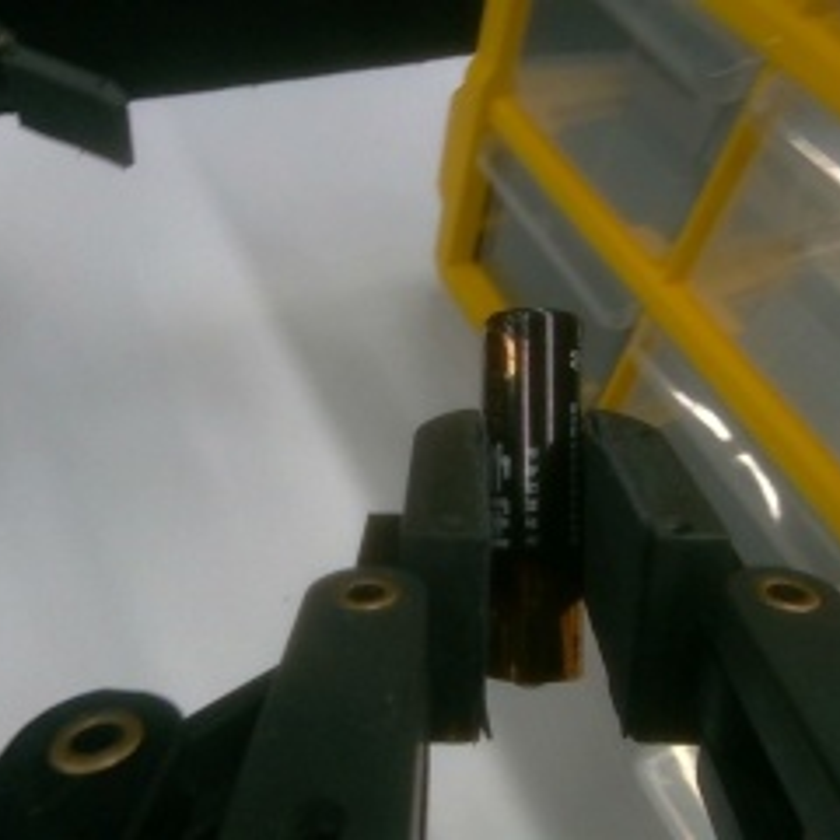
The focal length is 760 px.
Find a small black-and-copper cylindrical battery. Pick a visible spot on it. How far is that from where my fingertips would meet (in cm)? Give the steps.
Where the fingertips would meet: at (521, 464), depth ≈ 11.2 cm
Small black-and-copper cylindrical battery: at (530, 355), depth ≈ 8.8 cm
Forward = object depth − fingertip depth = 8.8 − 11.2 = -2.4 cm
Right of the fingertips ≈ -0.1 cm
Down from the fingertips ≈ -1.4 cm
Straight-line distance = √(forward² + right² + down²) = √((-2.4)² + (-0.1)² + (-1.4)²) = 2.8 cm
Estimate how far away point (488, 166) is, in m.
0.338
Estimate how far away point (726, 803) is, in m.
0.066
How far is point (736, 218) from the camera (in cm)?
24.1
